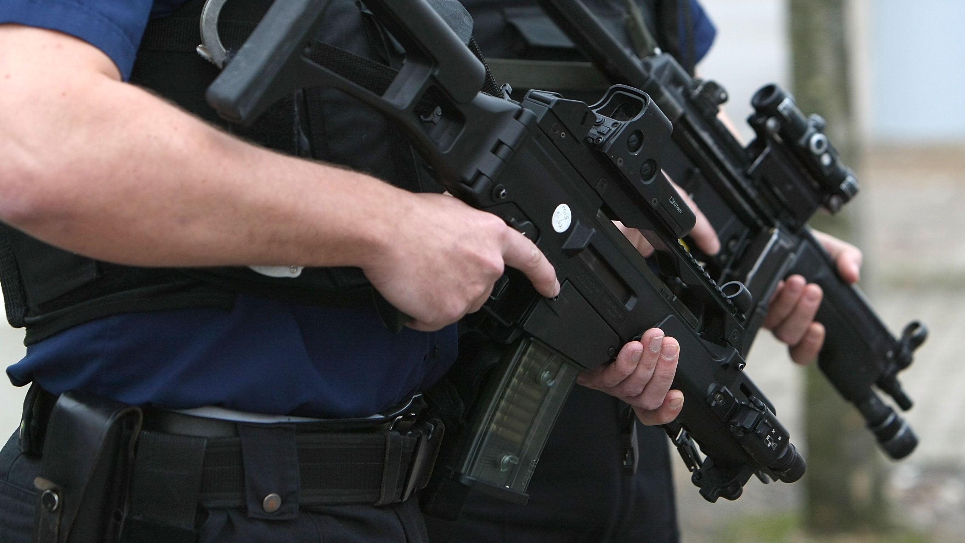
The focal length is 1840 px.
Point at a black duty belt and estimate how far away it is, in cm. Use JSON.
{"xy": [317, 456], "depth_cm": 160.7}
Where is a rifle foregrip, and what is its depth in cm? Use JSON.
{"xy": [860, 351], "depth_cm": 213.4}
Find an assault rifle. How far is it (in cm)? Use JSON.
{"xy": [547, 206], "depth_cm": 163.9}
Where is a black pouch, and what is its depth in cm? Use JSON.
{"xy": [674, 13], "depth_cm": 209.2}
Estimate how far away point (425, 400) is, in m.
1.710
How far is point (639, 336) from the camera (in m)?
1.730
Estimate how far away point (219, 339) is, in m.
1.577
